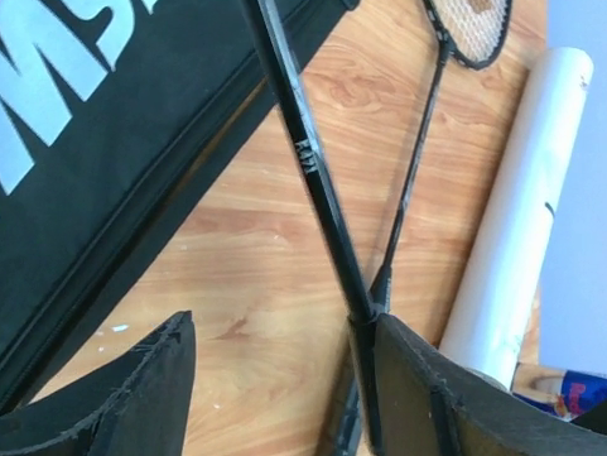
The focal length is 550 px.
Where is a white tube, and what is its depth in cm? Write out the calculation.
Location: (496, 294)
Edge pixels: (487, 203), (552, 220)
Size in pixels = sqrt((552 - 487)**2 + (220 - 203)**2) = 67 px
Physical size ~ 6.1 cm
Distance = focal length * physical size / size in pixels = 550 * 6.1 / 67 = 50.1 cm
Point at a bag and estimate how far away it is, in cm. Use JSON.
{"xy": [9, 101], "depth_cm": 21.0}
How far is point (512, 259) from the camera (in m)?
0.497
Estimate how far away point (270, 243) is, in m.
0.335
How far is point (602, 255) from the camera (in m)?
0.698
